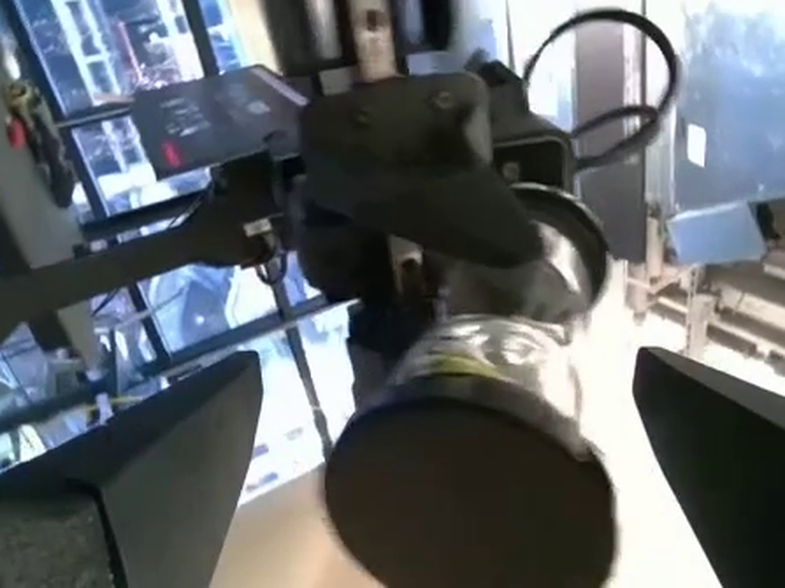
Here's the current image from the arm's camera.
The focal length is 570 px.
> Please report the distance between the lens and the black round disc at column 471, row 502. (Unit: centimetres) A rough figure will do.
Roughly 8 cm from the viewpoint.
